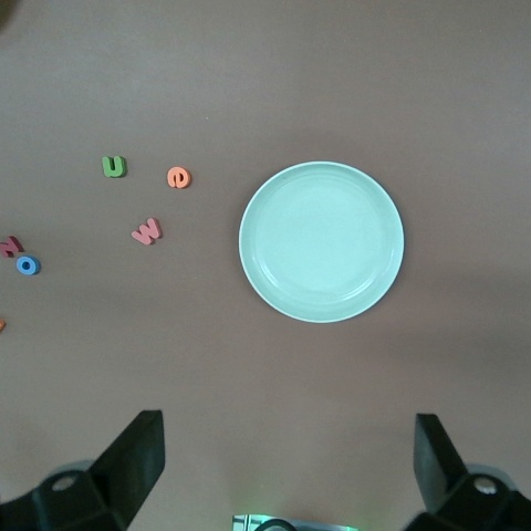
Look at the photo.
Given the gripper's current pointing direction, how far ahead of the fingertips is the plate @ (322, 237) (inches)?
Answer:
15.0 in or so.
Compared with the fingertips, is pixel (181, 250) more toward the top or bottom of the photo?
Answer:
Pixel (181, 250) is closer to the top edge than the fingertips.
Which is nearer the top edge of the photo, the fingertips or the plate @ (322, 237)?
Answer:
The plate @ (322, 237) is closer to the top edge than the fingertips.
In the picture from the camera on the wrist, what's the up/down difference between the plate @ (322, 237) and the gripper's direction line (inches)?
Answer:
Offset is 2.1 in up.
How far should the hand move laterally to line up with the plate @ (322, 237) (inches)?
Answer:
Close to 0.6 in to the right.
